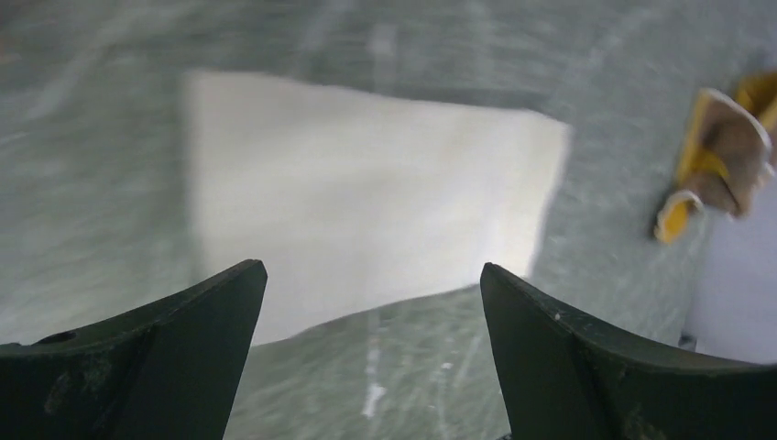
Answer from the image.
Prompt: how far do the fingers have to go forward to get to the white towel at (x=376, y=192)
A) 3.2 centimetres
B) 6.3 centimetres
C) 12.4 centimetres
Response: C

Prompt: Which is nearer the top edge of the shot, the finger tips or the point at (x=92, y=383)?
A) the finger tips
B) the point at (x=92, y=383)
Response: A

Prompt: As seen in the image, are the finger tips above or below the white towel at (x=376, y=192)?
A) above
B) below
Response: B

